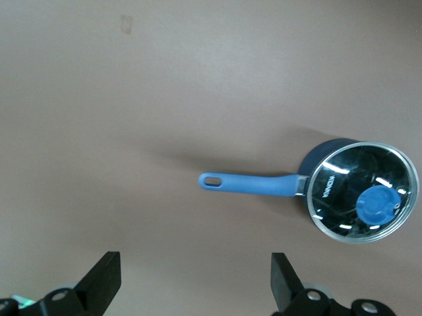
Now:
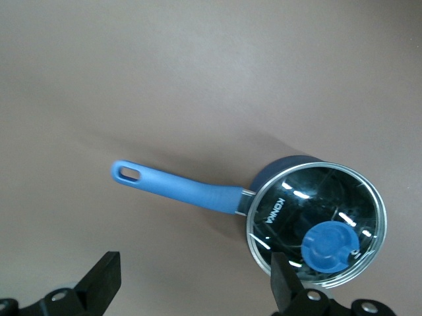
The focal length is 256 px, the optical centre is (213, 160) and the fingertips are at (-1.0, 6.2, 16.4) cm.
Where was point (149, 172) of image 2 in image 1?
[226, 177]
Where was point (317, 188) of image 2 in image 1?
[358, 163]
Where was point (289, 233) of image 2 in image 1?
[340, 202]
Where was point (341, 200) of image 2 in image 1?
[378, 168]
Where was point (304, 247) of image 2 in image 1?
[358, 209]
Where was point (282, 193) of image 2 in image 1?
[331, 173]
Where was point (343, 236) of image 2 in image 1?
[386, 195]
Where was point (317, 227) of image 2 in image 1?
[365, 192]
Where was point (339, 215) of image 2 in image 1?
[376, 180]
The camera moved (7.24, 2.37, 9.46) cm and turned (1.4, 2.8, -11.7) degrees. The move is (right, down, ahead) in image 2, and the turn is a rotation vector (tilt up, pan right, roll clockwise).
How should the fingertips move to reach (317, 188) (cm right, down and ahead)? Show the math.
In image 1: (358, 163)
Lens distortion: small
Corrected for the turn = (358, 163) rotated by (-1.4, -2.8, 11.7) degrees = (338, 196)
Parallax in x = 338 - 317 = 21 px
Pixels from centre = 338 - 213 = 125 px
Depth = (focal length * move right - pixels from centre * move ahead) / parallax = (256 * 7.24 - 125 * 9.46) / 21 = (1853.44 - 1182.5) / 21 = 670.94 / 21 = 31.9 cm
Right of the camera = (x - centre x) * depth / focal length = (317 - 213) * 31.9 / 256 = 13.0 cm
Down from the camera = (y - centre y) * depth / focal length = (188 - 160) * 31.9 / 256 = 3.5 cm
Offset = (right, down, depth) - fingertips = (13.0, 3.5, 31.9) - (-1.0, 6.2, 16.4) = (14.0, -2.7, 15.5) cm
Between the fingers? no
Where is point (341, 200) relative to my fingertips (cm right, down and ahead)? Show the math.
In image 1: (378, 168)
Lens distortion: small, but the shift is too small to rely on once the turn is undone
Depth by eye ≈ 32.7 cm
Right of the camera ≈ 16.5 cm
Down from the camera ≈ 5.1 cm
Offset = (right, down, depth) - fingertips = (16.5, 5.1, 32.7) - (-1.0, 6.2, 16.4) = (17.5, -1.1, 16.3) cm
Between the fingers? no
